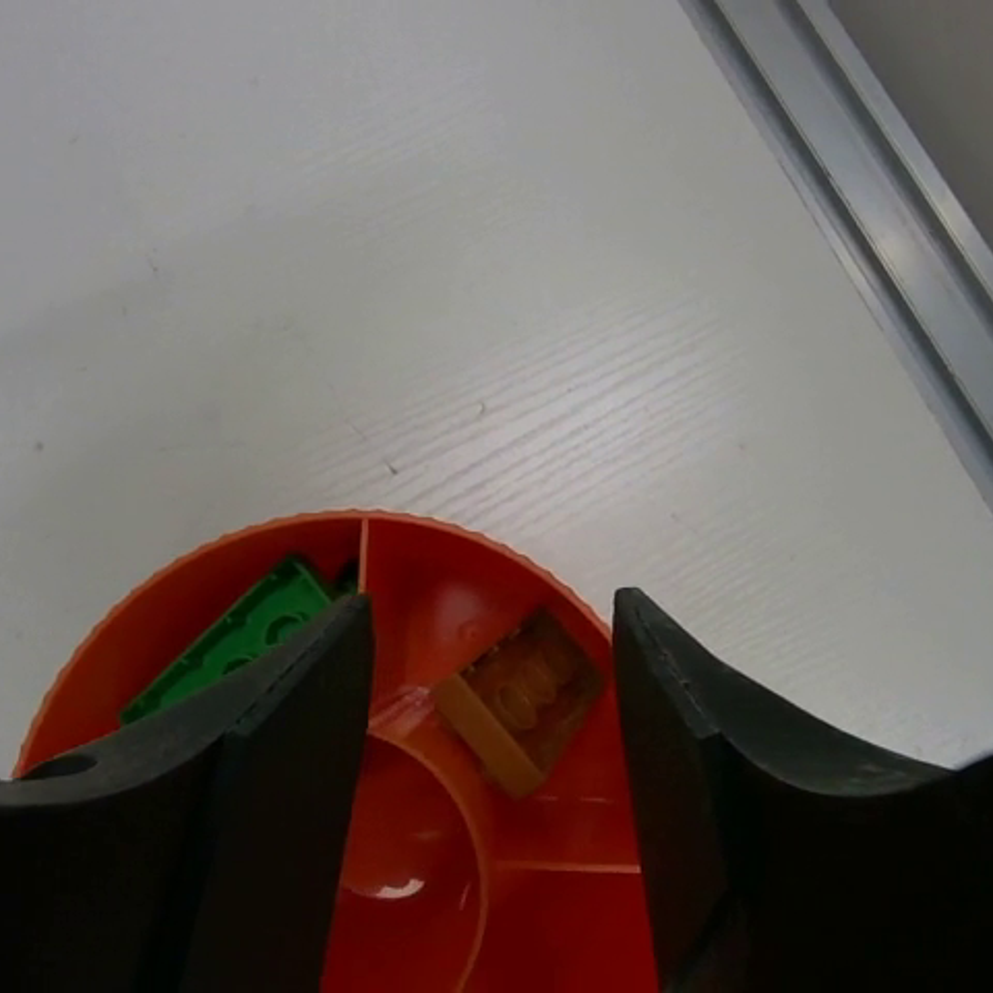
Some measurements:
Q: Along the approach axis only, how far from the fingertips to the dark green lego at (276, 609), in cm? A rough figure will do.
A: 3 centimetres
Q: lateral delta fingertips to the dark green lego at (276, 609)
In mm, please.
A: 57 millimetres to the left
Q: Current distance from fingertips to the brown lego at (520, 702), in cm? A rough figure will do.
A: 5 centimetres
